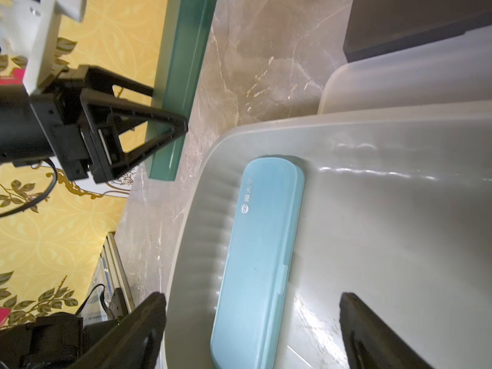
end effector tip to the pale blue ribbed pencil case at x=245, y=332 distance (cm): 14.4
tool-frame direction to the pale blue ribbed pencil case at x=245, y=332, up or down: down
